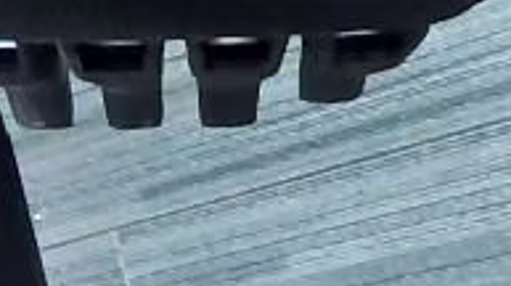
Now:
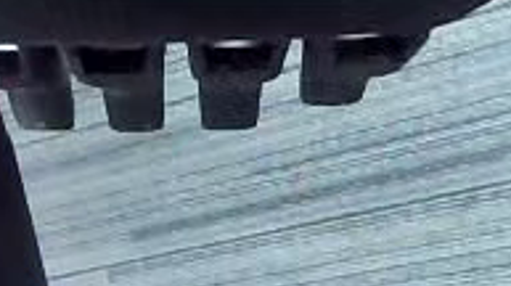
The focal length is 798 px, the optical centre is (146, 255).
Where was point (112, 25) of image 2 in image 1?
on the gripper
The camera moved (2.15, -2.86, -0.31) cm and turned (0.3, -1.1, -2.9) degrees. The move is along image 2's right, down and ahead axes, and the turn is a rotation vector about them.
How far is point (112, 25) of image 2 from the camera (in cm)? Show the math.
In image 1: it moves with the camera, so can't triangulate
Depth ≈ 7.1 cm
